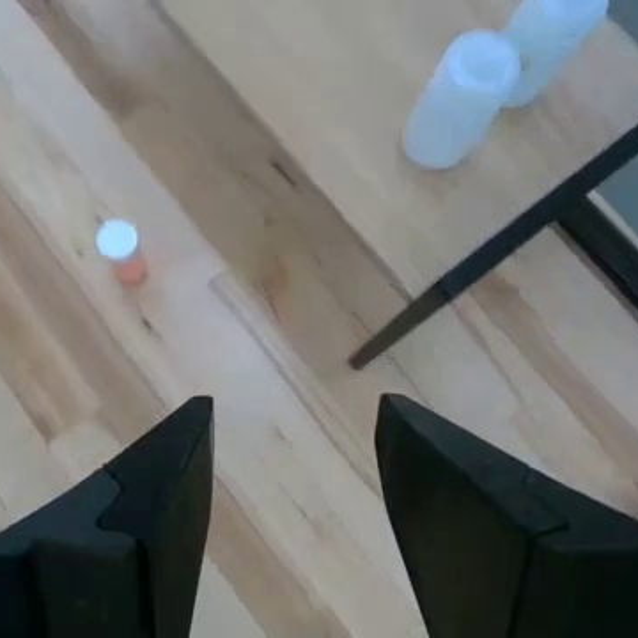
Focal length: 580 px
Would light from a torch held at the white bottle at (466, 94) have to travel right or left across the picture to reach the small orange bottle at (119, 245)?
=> Left.
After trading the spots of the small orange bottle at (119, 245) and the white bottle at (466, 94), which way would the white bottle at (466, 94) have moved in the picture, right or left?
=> Left.
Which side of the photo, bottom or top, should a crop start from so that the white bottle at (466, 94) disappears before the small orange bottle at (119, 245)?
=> Top.
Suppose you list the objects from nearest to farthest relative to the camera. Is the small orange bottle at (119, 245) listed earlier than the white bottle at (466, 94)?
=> No.
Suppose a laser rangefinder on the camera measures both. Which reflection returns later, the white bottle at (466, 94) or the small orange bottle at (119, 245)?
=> The small orange bottle.
